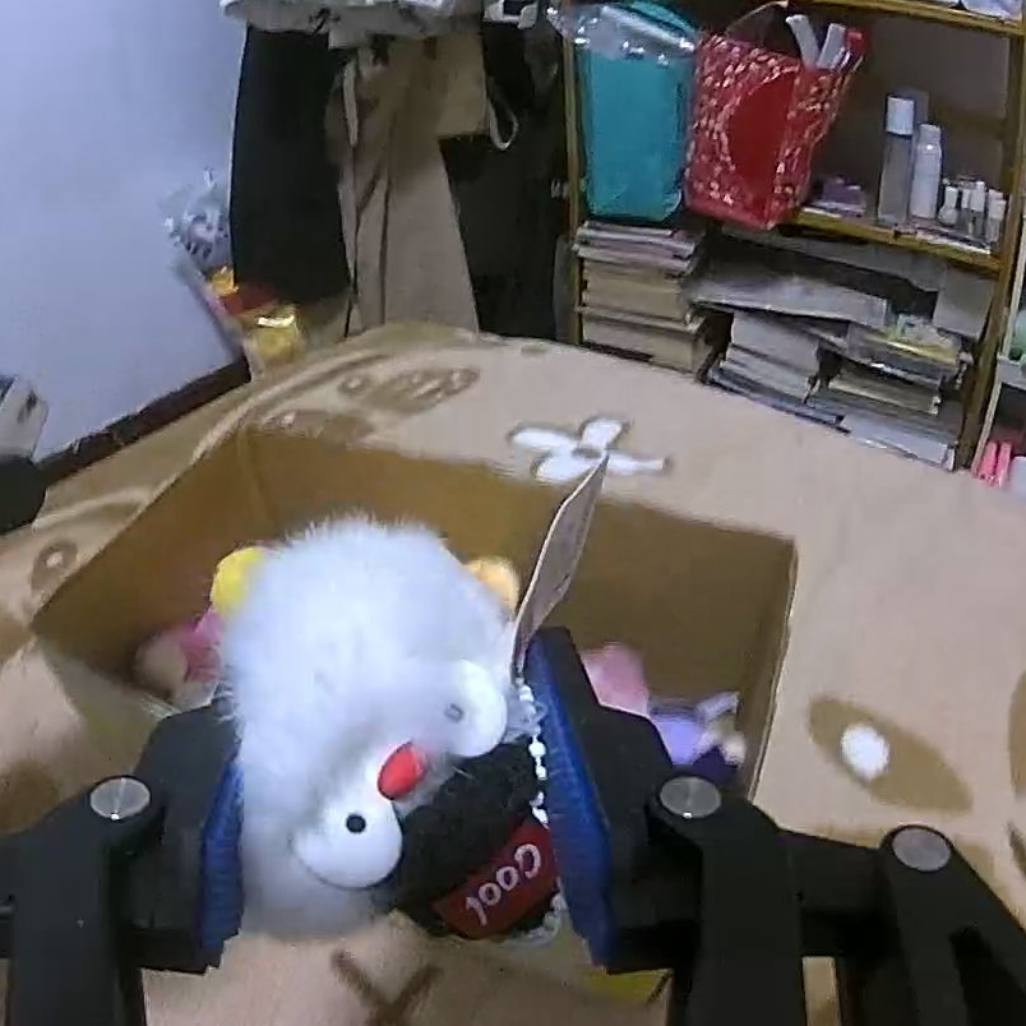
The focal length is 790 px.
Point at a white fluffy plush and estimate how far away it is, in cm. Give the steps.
Pixel: (360, 639)
Edge pixels: (238, 735), (507, 711)
Size in the image = sqrt((507 - 238)^2 + (735 - 711)^2) = 270 px
Physical size ≈ 3.5 cm
Depth = focal length * physical size / size in the image = 790 * 3.5 / 270 = 10.2 cm
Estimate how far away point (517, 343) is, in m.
0.69
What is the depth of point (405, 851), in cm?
9.1
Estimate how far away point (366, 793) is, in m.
0.09
